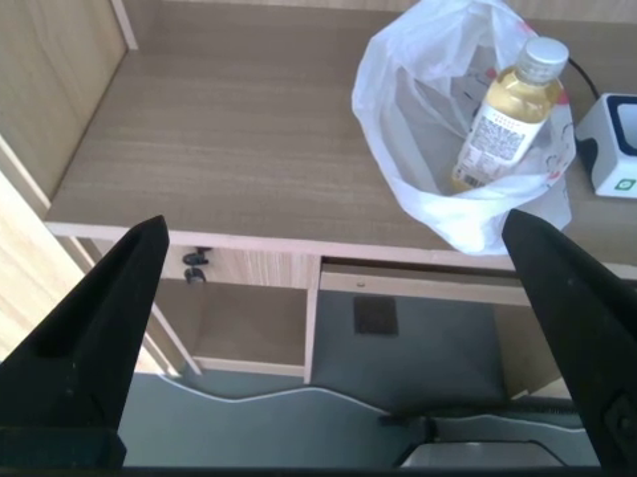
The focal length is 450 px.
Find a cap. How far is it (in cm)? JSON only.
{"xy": [542, 58], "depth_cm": 37.8}
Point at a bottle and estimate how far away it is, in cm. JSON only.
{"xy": [524, 90], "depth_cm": 40.2}
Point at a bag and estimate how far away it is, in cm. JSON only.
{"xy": [435, 54], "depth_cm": 59.4}
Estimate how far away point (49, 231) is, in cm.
53.1
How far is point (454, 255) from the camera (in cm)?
47.4
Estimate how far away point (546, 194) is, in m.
0.476
